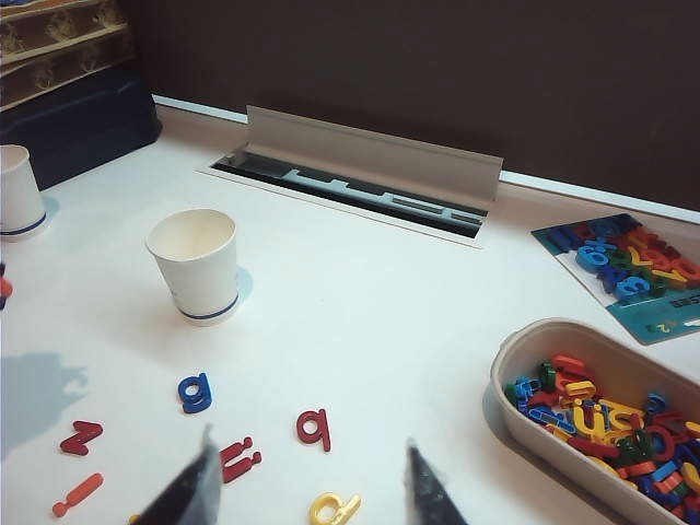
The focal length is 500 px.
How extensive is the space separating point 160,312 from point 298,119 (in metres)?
0.345

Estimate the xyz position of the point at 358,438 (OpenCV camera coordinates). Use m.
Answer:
(0.001, 0.128, 0.361)

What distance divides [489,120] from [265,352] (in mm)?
387

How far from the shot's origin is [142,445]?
0.357 meters

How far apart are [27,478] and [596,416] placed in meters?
0.397

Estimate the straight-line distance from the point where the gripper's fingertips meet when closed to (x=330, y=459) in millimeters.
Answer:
273

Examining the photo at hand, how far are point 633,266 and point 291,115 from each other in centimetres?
46.2

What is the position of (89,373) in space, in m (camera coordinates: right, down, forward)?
(-0.218, 0.092, 0.407)

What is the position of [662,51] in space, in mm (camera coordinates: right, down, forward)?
(297, -203, 483)

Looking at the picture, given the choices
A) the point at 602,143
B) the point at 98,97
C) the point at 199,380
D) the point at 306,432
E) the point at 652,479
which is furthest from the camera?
the point at 98,97

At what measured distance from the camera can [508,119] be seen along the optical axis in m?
0.591

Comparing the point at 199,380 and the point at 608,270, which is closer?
the point at 199,380

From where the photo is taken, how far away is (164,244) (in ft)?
1.418

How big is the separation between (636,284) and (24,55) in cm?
73.6

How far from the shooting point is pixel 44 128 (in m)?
0.603

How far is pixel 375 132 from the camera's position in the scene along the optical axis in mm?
646

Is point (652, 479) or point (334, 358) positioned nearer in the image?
point (652, 479)

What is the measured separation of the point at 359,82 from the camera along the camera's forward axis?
2.127ft

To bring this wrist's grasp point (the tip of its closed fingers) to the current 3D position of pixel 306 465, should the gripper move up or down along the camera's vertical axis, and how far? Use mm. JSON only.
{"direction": "down", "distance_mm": 104}

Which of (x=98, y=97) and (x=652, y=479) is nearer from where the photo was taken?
(x=652, y=479)

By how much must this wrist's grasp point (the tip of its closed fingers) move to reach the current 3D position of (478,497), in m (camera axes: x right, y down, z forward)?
(0.089, 0.118, 0.232)

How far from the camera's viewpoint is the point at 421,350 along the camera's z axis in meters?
0.427

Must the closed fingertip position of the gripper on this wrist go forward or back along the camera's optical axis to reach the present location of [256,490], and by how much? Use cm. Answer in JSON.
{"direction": "forward", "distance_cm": 23.6}

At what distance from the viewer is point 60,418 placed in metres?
0.375

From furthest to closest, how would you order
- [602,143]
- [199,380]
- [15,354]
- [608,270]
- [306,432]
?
1. [602,143]
2. [608,270]
3. [15,354]
4. [199,380]
5. [306,432]

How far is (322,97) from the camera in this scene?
2.260 feet

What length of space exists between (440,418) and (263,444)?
0.131 metres
